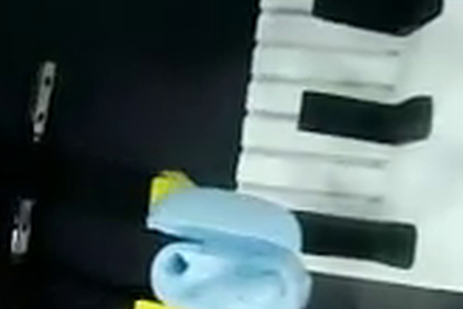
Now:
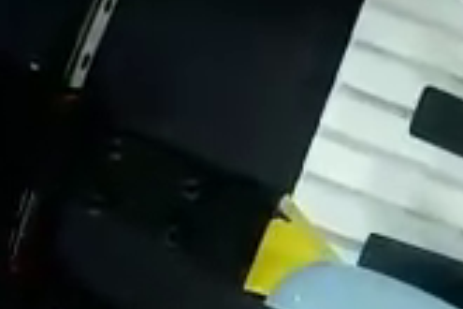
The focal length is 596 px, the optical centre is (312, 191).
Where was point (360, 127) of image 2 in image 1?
[271, 139]
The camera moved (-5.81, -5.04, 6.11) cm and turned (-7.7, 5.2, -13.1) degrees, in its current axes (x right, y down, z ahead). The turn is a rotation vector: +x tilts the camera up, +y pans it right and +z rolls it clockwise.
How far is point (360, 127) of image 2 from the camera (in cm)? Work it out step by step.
Same point in image 1: (271, 139)
Lens distortion: small
Corrected for the turn = (271, 139) rotated by (7.7, -5.2, 13.1) degrees = (238, 42)
Parallax in x = 238 − 360 = -122 px
Pixels from centre = 238 − 312 = -74 px
Depth = (focal length × move right − pixels from centre × move ahead) ÷ parallax = (596 × (-5.81) − (-74) × 6.11) ÷ (-122) = (-3462.76 − (-452.14)) ÷ (-122) = -3010.62 ÷ (-122) = 24.7 cm
